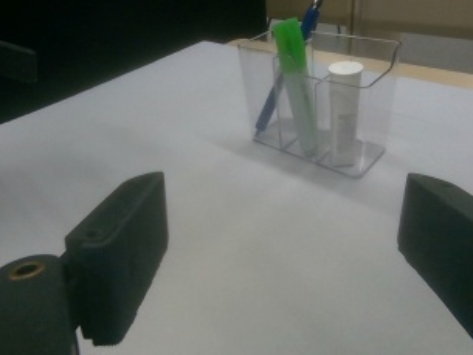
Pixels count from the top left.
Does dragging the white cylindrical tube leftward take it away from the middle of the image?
No
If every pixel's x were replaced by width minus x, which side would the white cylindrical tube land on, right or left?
Left
